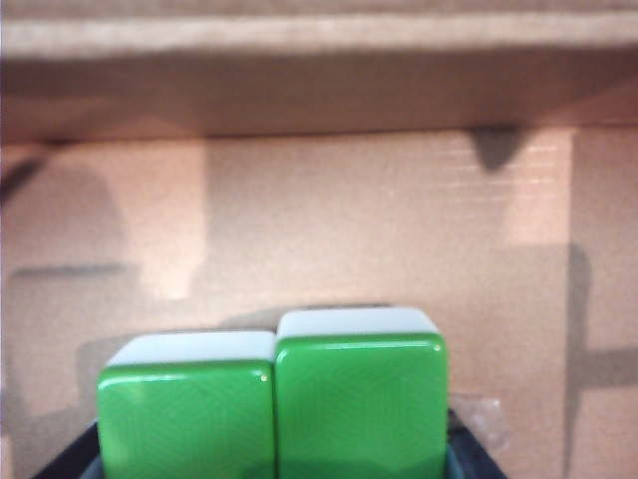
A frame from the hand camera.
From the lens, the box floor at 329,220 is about 4.2 in away.
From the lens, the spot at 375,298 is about 4.3 in away.
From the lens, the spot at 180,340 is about 3.6 in away.
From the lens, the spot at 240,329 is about 4.2 in away.
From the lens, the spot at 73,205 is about 3.9 in away.
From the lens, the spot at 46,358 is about 4.0 in away.
